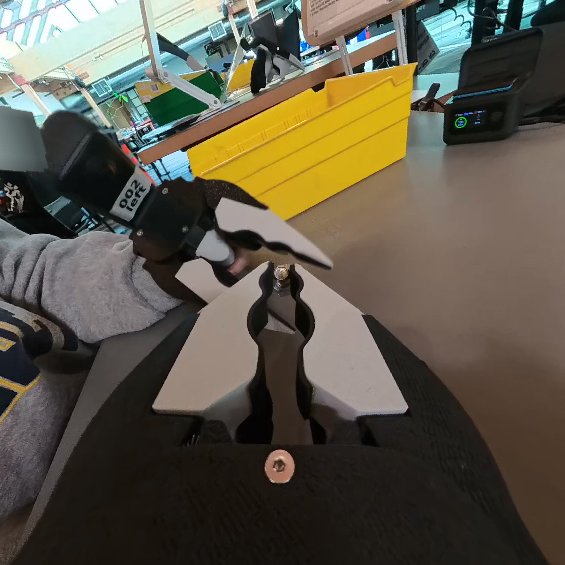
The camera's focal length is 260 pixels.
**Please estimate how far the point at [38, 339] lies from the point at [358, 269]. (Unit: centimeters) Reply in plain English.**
The segment joining the point at [38, 339] and the point at [358, 269] has a length of 31 cm.

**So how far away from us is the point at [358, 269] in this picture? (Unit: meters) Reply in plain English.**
In camera coordinates, the point at [358, 269] has a depth of 0.24 m.

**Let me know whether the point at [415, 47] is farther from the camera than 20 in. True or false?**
True

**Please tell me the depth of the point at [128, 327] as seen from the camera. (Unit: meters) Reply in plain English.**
The point at [128, 327] appears at a camera distance of 0.28 m.

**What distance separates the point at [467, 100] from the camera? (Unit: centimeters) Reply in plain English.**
From the viewpoint of this photo, the point at [467, 100] is 31 cm away.

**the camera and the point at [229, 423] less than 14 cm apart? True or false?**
True

